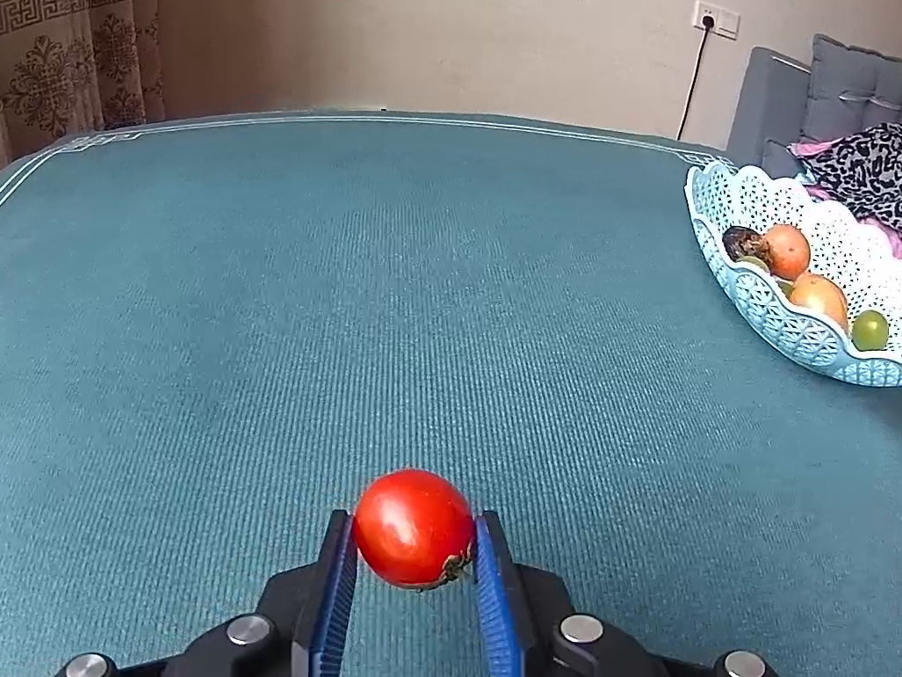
Operator: Grasp planning: width of the small red tomato at column 414, row 525?
Robot: roughly 2.6 cm
Operator: Tell me the distance between the small red tomato at column 414, row 525 and the light blue lattice basket at column 853, row 255.
Robot: About 41.3 cm apart.
Operator: Quick one: depth of the small red tomato at column 414, row 525?
Robot: Depth: 11.2 cm.
